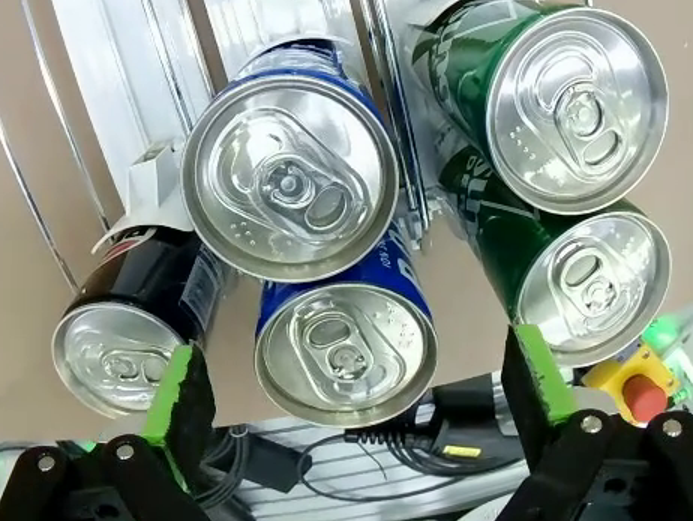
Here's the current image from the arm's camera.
> In a left-to-right scan of the image, is the red button at (647, 398) met after or before the midpoint? Return JSON.
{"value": "after"}
> To drag the red button at (647, 398) toward the centre of the photo, which way should it be pulled, left or right? Return JSON.
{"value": "left"}
